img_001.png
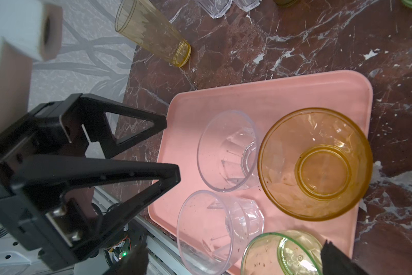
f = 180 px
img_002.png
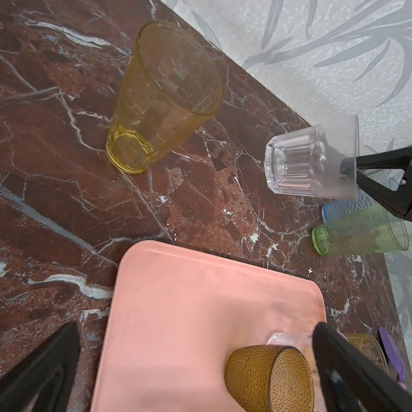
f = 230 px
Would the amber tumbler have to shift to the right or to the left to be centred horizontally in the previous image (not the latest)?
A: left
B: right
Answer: B
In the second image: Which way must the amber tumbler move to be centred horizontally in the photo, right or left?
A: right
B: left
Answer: B
